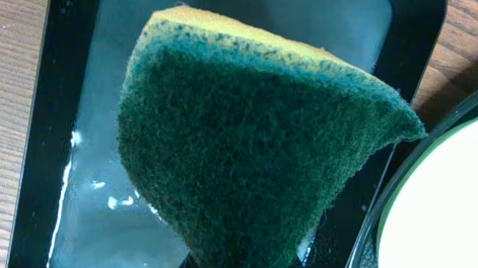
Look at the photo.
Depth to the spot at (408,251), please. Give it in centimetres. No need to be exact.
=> approx. 24cm
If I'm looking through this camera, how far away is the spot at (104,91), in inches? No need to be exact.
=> approx. 8in
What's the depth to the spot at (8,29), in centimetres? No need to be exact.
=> approx. 19cm
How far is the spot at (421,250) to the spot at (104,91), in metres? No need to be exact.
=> approx. 0.25m
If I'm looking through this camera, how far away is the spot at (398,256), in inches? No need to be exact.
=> approx. 9in
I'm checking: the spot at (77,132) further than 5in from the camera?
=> yes
